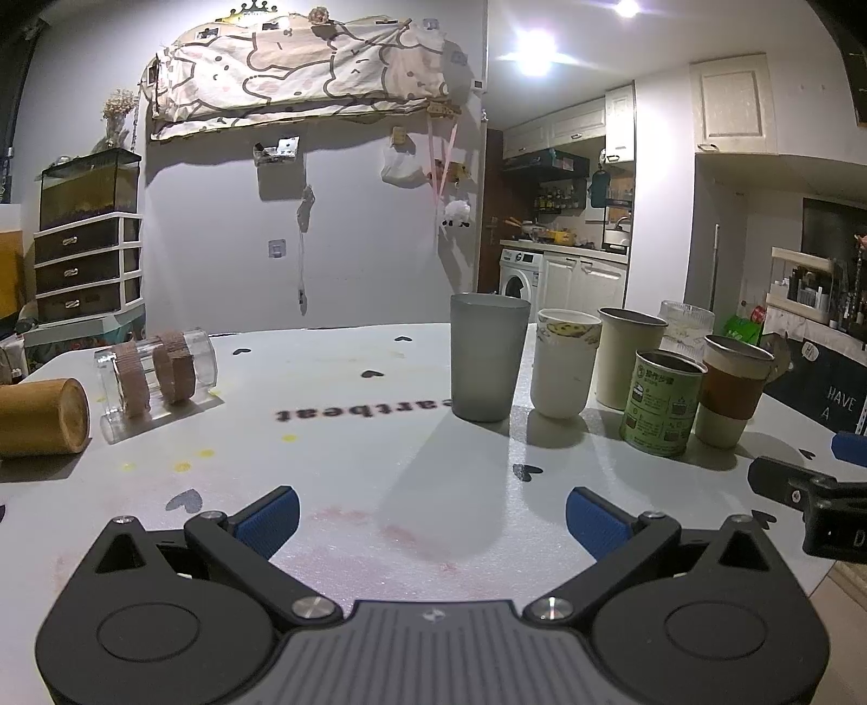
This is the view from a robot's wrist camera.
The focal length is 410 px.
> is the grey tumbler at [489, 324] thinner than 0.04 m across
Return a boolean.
False
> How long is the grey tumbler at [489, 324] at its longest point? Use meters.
0.127
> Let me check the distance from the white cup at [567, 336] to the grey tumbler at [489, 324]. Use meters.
0.077
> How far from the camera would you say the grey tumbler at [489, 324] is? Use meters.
0.343
